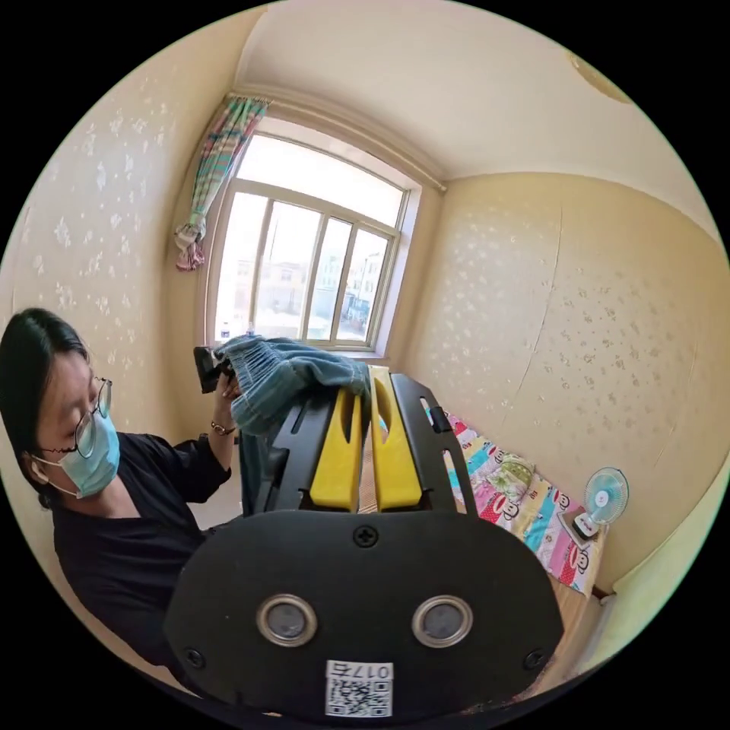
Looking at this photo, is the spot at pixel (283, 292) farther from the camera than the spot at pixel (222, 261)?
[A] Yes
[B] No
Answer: A
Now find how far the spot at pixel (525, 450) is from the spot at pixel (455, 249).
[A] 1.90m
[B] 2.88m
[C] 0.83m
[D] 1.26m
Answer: A
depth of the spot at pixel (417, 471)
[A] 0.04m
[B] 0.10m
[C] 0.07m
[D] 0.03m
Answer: C
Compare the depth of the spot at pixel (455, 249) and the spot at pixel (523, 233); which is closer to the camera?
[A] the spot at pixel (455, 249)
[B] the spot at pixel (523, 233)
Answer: B
